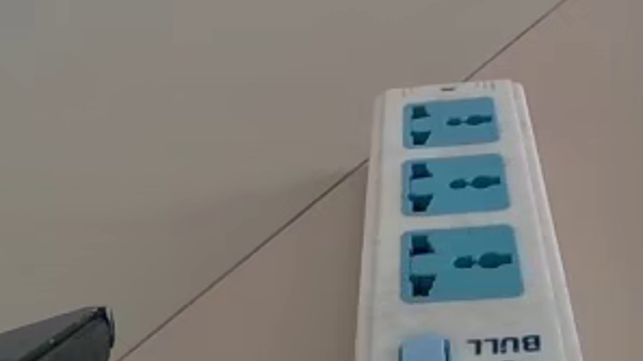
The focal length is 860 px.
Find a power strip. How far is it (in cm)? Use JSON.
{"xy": [468, 286], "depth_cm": 22.6}
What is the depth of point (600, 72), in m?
0.390
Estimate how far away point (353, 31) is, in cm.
45.8
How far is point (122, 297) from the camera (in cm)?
30.4
